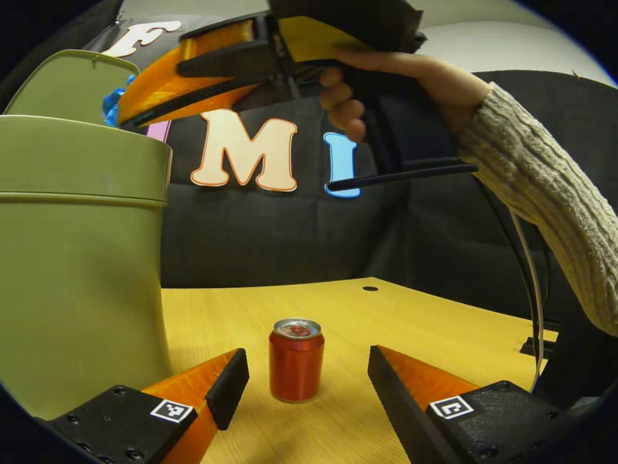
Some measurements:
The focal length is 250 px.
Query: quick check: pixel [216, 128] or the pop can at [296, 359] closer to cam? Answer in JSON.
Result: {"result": "pop can at [296, 359]"}
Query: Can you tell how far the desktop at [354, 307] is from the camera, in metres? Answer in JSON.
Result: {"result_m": 0.571}
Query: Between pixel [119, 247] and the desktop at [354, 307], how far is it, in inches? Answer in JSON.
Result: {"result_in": 21.8}
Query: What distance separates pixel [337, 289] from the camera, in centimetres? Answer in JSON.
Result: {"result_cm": 73.9}
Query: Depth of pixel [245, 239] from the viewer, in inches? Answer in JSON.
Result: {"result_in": 28.0}
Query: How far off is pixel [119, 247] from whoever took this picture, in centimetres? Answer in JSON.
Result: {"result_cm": 10.0}
